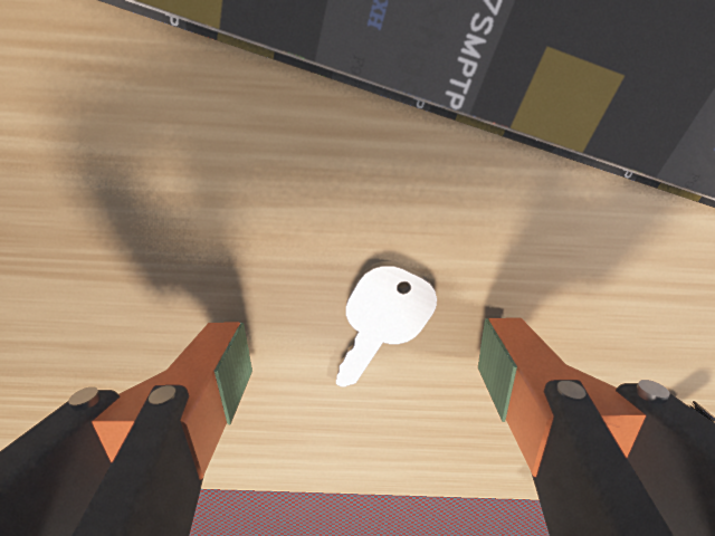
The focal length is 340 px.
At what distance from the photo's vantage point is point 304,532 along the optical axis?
4.262 feet

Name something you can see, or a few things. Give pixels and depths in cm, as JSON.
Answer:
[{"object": "key", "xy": [384, 313], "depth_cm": 9.1}]

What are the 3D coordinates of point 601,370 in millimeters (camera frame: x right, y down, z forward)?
(74, 31, 104)

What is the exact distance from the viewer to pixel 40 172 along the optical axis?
3.13 inches

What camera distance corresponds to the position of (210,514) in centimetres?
125.3

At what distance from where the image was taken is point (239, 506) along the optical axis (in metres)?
1.23

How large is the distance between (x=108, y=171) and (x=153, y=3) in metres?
0.05

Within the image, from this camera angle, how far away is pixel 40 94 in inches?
2.86

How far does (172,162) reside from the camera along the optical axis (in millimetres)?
79

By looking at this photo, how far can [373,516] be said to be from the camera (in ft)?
4.12

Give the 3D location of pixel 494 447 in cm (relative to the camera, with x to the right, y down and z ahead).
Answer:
(4.7, 6.2, 11.8)

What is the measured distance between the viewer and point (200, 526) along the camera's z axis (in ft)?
4.22
